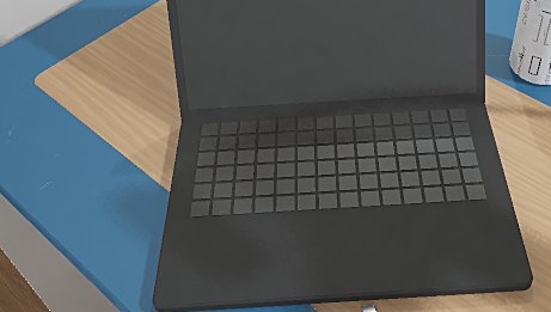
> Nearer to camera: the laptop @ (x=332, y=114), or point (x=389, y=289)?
point (x=389, y=289)
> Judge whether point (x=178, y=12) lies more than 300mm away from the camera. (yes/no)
yes
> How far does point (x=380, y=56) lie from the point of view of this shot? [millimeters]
631mm
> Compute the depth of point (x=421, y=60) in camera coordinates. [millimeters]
629mm
